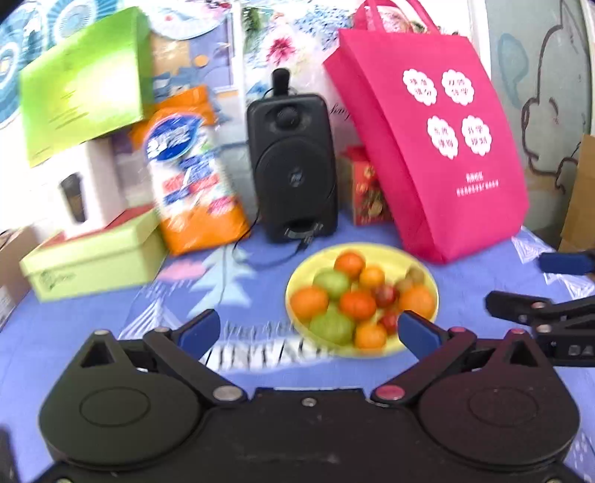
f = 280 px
If you could just squeeze the orange at pixel <308, 302> through an opening, would the black speaker at pixel <290, 139> make it through that same opening? Return JSON.
Answer: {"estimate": "no"}
To bring the yellow plate at pixel <395, 262> to the middle of the view, should the viewport pan right or left? Return JSON.
Answer: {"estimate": "right"}
With image rows numbered from the top starting at zero, is the row number of the black speaker at pixel <290, 139> smaller than that of the orange at pixel <308, 302>? Return JSON.
Answer: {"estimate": "yes"}
Between saying the yellow plate at pixel <395, 262> is on the photo's right and saying it is on the photo's left, which is the mistake, the second or the first? Return JSON.
Answer: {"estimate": "the second"}
